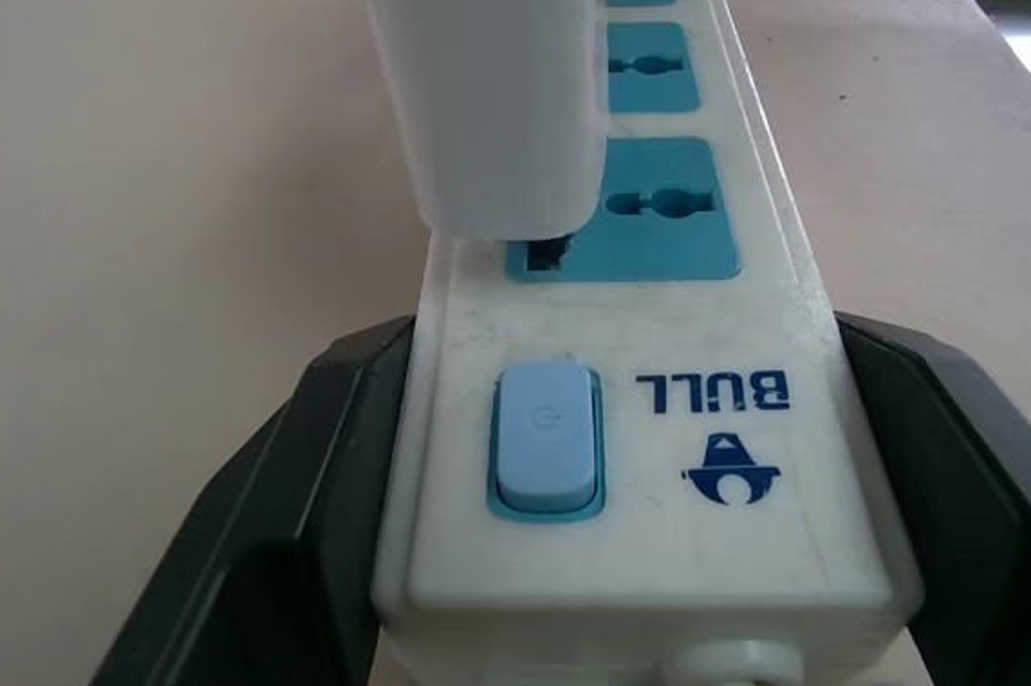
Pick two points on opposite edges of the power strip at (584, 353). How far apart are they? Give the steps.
Physical size: about 5.8 cm
Endpoints: (403, 414), (818, 277)
Size in pixels = sqrt((818 - 403)^2 + (414 - 277)^2) = 437 px
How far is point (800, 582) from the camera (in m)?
0.070
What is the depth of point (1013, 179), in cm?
16.5
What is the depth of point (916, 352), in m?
0.076
